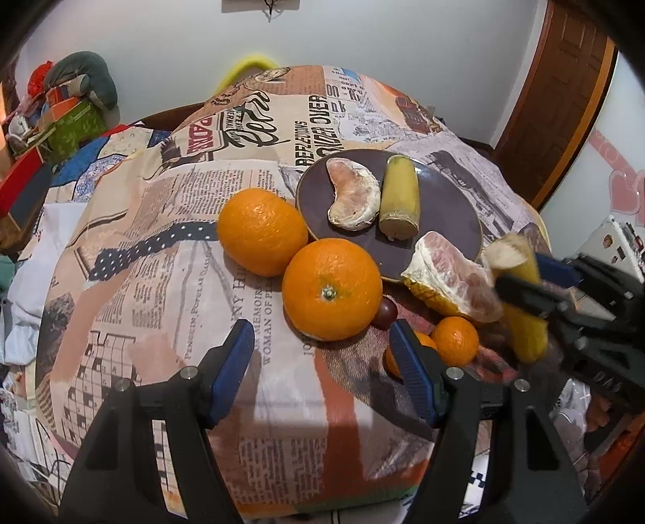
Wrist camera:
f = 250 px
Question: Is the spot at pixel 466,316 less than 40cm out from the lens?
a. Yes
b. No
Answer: a

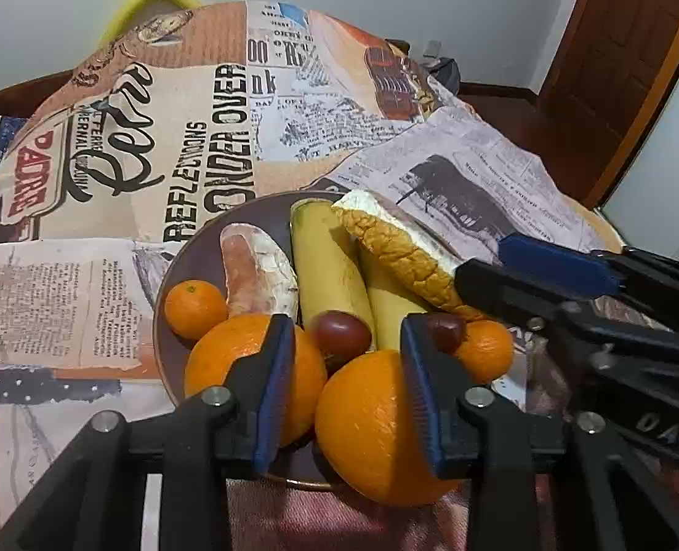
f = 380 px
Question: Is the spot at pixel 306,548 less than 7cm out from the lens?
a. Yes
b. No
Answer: b

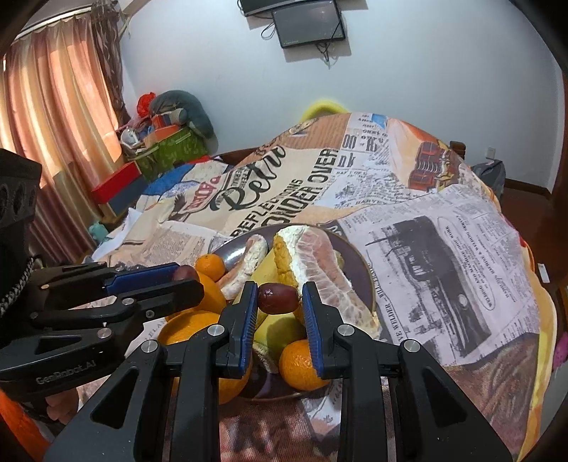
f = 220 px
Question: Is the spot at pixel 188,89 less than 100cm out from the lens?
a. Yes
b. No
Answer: b

